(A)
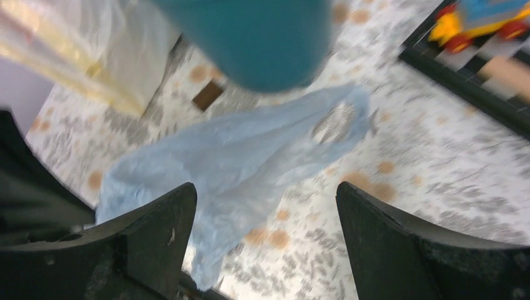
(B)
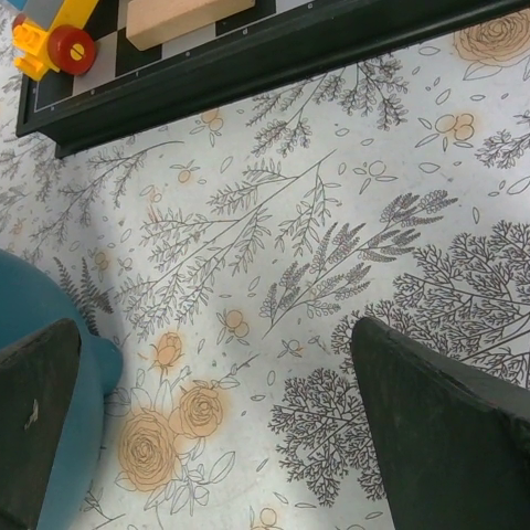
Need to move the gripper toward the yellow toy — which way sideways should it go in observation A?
right

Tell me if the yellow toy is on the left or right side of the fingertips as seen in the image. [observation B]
left

